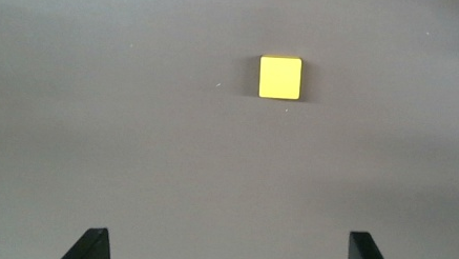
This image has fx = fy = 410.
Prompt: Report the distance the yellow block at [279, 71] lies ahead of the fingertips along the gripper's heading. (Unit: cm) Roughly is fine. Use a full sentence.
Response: Along where the gripper points, the separation between its tips and the yellow block at [279, 71] is 35 centimetres.

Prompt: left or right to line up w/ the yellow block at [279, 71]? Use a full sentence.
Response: Horizontally, the yellow block at [279, 71] is offset from the gripper to the right.

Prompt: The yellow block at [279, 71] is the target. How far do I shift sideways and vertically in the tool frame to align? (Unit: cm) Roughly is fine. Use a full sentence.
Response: The sideways and vertical offset from the gripper's axis to the yellow block at [279, 71] is 4 centimetres right and 5 centimetres up.

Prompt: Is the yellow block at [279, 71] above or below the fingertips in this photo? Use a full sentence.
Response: In the photo, the yellow block at [279, 71] is above the fingertips.

